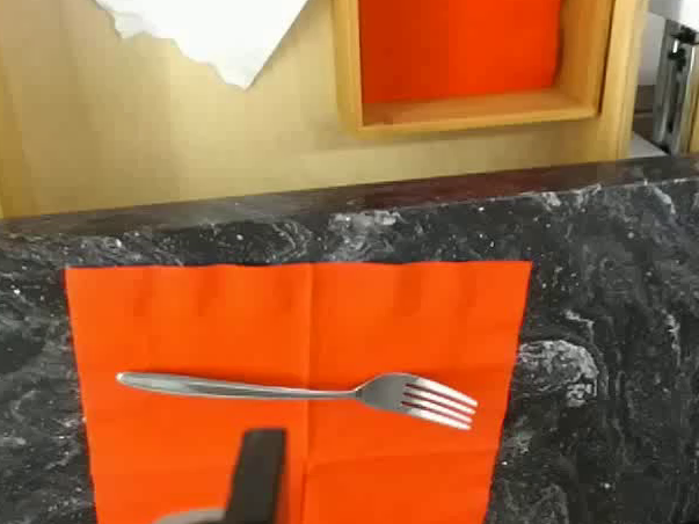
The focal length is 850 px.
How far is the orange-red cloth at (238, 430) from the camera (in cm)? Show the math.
Real span ≈ 24.1 cm
Edge pixels: (87, 432), (500, 428)
Span in the image = √((500 - 87)² + (432 - 428)²) = 413 px
Distance from the camera = focal length × real span / span in the image = 850 × 24.1 / 413 = 49.6 cm
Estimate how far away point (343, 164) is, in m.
0.567
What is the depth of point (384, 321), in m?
0.466
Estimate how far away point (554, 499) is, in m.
0.562
